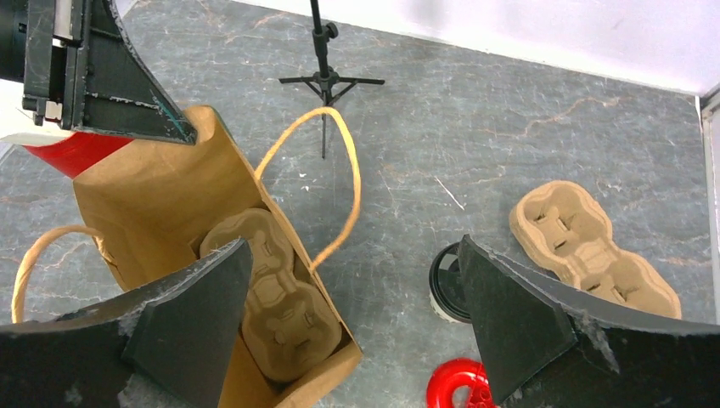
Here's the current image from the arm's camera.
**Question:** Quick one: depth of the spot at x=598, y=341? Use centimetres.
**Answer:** 6.4

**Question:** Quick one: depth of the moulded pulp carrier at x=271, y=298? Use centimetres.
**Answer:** 44.0

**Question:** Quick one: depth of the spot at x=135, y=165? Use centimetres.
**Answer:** 28.2

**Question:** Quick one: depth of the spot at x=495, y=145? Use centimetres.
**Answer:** 59.9

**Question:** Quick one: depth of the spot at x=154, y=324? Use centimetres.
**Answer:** 7.9

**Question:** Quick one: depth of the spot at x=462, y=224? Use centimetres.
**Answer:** 54.2

